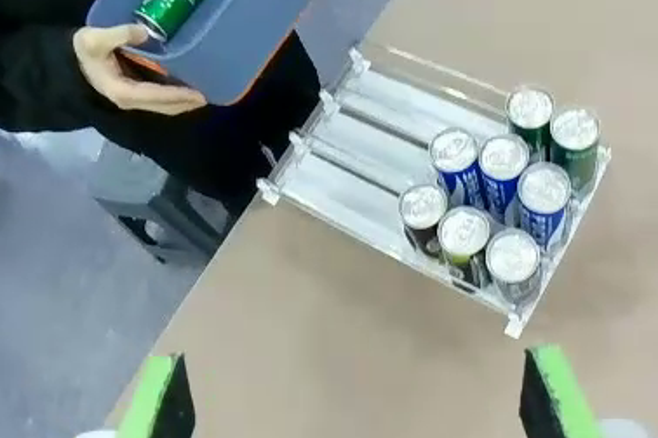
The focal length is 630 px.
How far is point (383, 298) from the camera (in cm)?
73.1
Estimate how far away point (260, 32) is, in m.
0.60
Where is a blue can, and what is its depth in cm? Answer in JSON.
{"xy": [547, 186], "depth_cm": 58.8}
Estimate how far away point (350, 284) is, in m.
0.75
